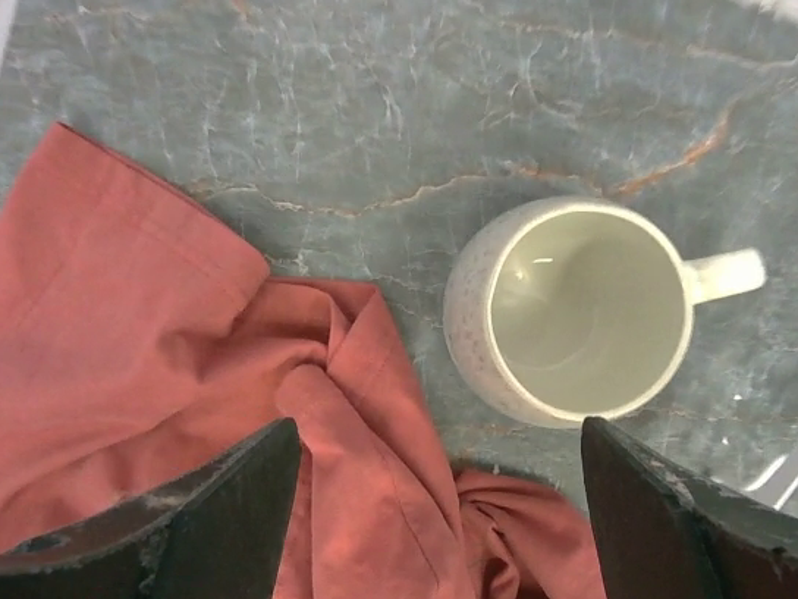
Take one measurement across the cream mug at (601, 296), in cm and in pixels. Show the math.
Actual span ≈ 8.2 cm
Edges: (560, 427), (629, 209)
Span in the image = √((629 − 560)² + (427 − 209)²) = 229 px
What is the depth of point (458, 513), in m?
0.26
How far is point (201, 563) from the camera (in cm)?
8.8
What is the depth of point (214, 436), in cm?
27.3
